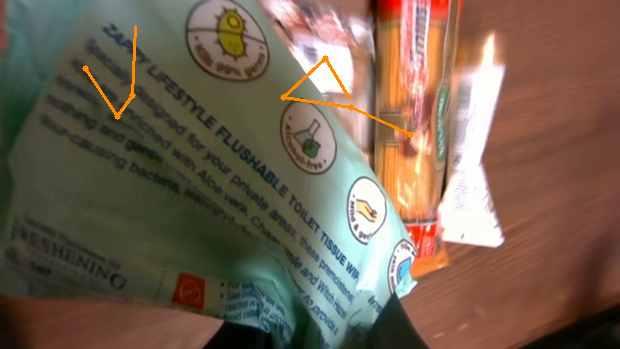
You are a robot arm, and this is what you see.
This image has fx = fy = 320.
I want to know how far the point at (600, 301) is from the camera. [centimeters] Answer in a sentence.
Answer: From the lens, the point at (600, 301) is about 48 centimetres away.
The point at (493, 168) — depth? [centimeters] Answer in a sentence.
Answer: The distance from the camera to the point at (493, 168) is 37 centimetres.
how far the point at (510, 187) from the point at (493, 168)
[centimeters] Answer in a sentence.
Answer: Between the point at (510, 187) and the point at (493, 168), the distance is 4 centimetres.
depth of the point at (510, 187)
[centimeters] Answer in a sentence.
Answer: The camera sees the point at (510, 187) at a depth of 38 centimetres.
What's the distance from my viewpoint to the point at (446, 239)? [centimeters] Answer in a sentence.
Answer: Seen from the camera, the point at (446, 239) lies at a depth of 35 centimetres.
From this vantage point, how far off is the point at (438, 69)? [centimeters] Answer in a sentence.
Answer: The picture puts the point at (438, 69) at a depth of 27 centimetres.
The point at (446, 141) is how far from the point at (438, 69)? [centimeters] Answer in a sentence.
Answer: In the real scene, the point at (438, 69) and the point at (446, 141) are separated by 7 centimetres, point to point.
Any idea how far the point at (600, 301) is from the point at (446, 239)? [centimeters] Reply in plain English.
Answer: Straight-line distance, the point at (600, 301) to the point at (446, 239): 34 centimetres.
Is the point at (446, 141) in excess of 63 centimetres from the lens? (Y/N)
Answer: N
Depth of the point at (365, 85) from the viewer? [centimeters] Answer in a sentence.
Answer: The camera is separated from the point at (365, 85) by 28 centimetres.
